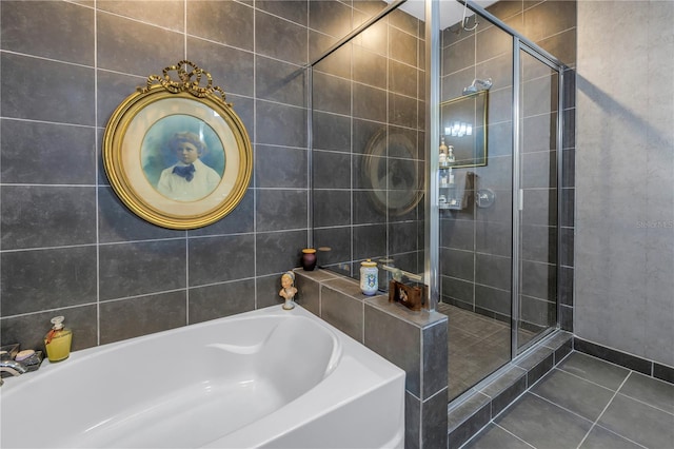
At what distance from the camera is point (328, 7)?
206 cm

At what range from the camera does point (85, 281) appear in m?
1.38

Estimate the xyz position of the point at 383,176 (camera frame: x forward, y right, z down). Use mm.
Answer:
(2025, 319, -326)

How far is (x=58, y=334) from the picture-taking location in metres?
1.27

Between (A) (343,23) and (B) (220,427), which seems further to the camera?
(A) (343,23)

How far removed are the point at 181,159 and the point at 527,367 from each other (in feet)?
7.45

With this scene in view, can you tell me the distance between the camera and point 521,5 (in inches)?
92.2

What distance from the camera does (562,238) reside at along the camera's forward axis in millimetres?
2189

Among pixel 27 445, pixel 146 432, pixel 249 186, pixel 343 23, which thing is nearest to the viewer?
pixel 27 445

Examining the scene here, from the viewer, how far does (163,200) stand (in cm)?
153

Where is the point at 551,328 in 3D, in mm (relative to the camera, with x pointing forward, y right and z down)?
(2189, 1578, 764)

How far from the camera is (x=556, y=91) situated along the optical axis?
2154 mm

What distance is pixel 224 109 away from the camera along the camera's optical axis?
1.67 metres

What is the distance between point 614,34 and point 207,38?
8.28 feet

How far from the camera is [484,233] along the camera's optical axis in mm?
2275

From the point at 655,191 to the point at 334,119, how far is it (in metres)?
2.00

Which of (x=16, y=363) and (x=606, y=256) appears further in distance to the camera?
(x=606, y=256)

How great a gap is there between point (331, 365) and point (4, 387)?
122cm

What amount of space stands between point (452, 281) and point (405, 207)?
0.85 metres

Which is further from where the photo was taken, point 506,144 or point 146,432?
point 506,144

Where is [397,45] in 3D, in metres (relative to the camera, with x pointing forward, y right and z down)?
(1.98, 0.40, -1.19)

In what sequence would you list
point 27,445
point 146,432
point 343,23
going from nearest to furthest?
point 27,445 → point 146,432 → point 343,23

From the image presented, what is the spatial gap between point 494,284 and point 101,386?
7.94 feet
